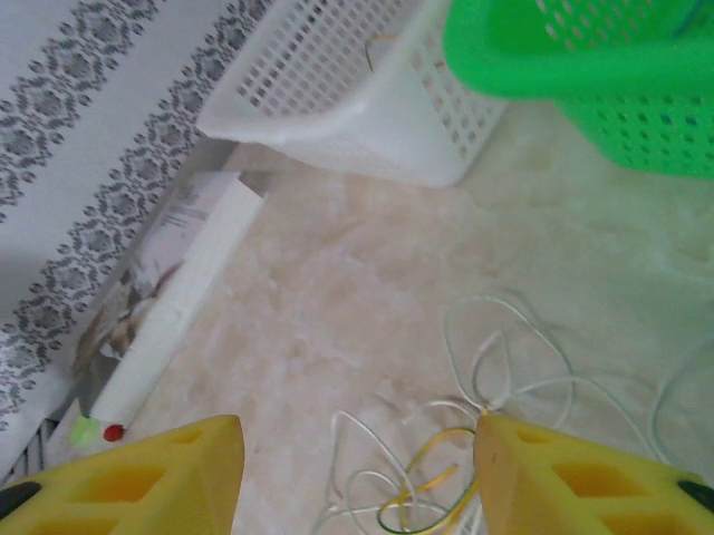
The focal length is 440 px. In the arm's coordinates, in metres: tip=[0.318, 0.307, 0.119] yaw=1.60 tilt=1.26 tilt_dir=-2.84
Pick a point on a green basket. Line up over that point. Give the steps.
Green basket: pixel (626, 66)
Spot straight below the gripper: (554, 517)
Offset right in the image ≈ 0.081 m
Offset up in the image ≈ 0.078 m
Image right, in the arm's axes = (cos(yaw), sin(yaw)) = (cos(1.60), sin(1.60)) = (-0.029, 1.000)
Image up, in the arm's axes = (-sin(yaw), cos(yaw)) = (-1.000, -0.029)
Move = offset right * image right + offset up * image up = 0.081 * (-0.029, 1.000) + 0.078 * (-1.000, -0.029) = (-0.080, 0.079) m
New position = tip + move = (0.318, 0.307) + (-0.080, 0.079) = (0.238, 0.386) m
Length of the move = sqrt((-0.080)^2 + 0.079^2) = 0.112 m
Lined up before the move (within 0.02 m)? 0.112 >= 0.02, so no
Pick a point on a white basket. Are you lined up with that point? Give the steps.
White basket: pixel (301, 94)
Spot straight below the gripper: (554, 517)
Offset right in the image ≈ -0.107 m
Offset up in the image ≈ 0.355 m
Image right, in the arm's axes = (cos(yaw), sin(yaw)) = (cos(1.60), sin(1.60)) = (-0.029, 1.000)
Image up, in the arm's axes = (-sin(yaw), cos(yaw)) = (-1.000, -0.029)
Move = offset right * image right + offset up * image up = -0.107 * (-0.029, 1.000) + 0.355 * (-1.000, -0.029) = (-0.352, -0.117) m
New position = tip + move = (0.318, 0.307) + (-0.352, -0.117) = (-0.034, 0.190) m
Length of the move = sqrt((-0.352)^2 + (-0.117)^2) = 0.371 m
Lined up (within 0.02 m)? 0.371 >= 0.02, so no
